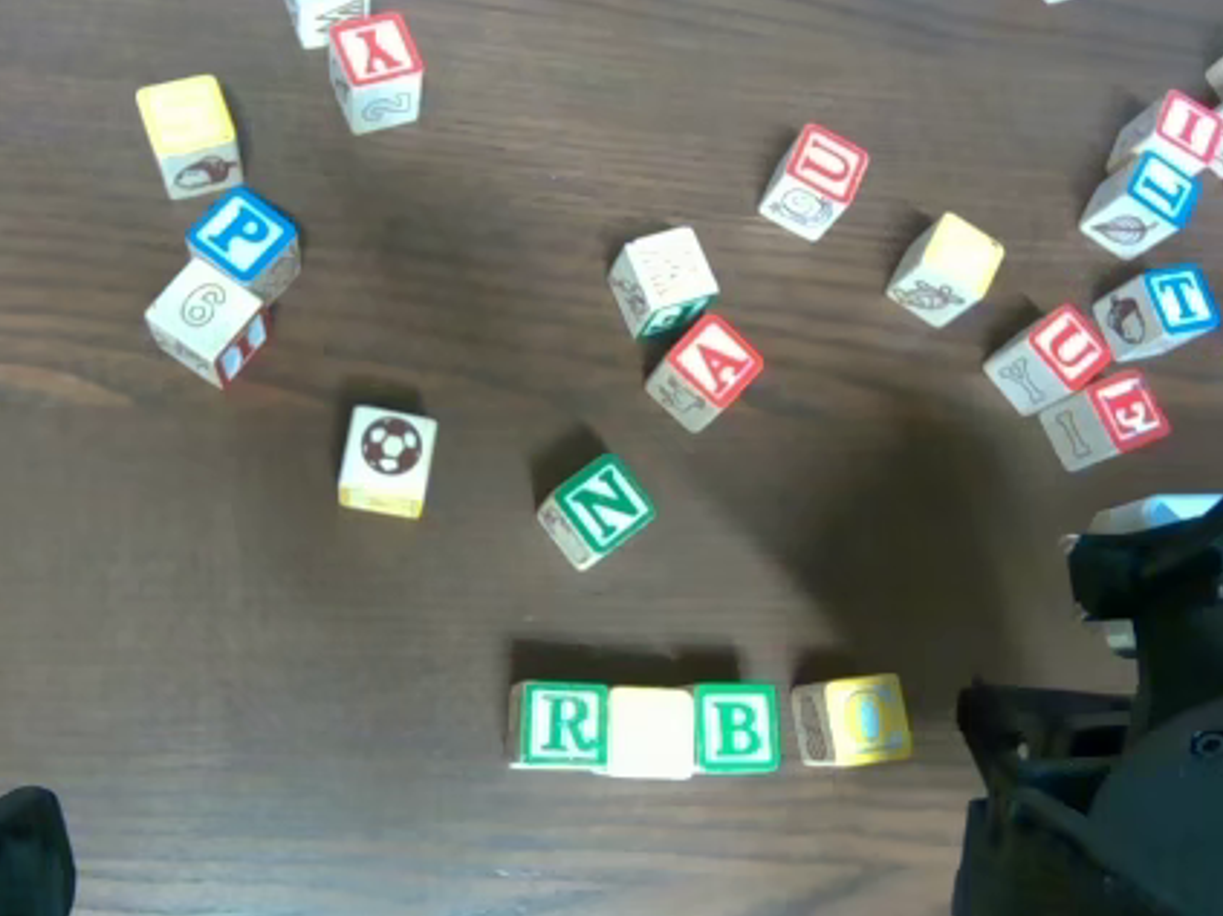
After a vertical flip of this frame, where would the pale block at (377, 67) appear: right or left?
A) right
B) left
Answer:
B)
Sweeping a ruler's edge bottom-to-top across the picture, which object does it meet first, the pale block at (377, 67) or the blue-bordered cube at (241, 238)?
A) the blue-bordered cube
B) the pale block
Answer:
A)
